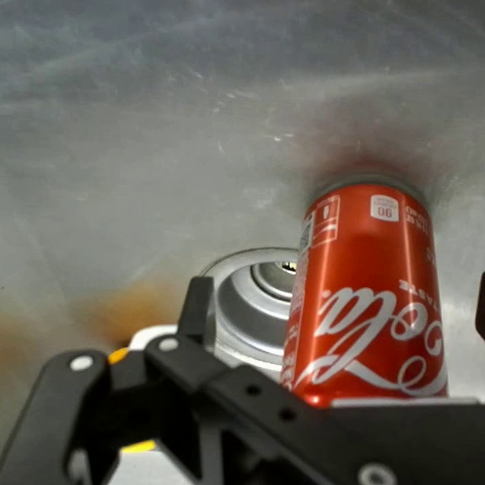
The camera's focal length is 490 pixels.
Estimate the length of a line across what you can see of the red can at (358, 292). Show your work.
Real span ~ 5.4 cm
Edges: (292, 298), (437, 286)
Span in the image = sqrt((437 - 292)**2 + (298 - 286)**2) = 145 px
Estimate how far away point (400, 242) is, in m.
0.183
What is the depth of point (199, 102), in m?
0.191
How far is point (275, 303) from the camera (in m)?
0.331
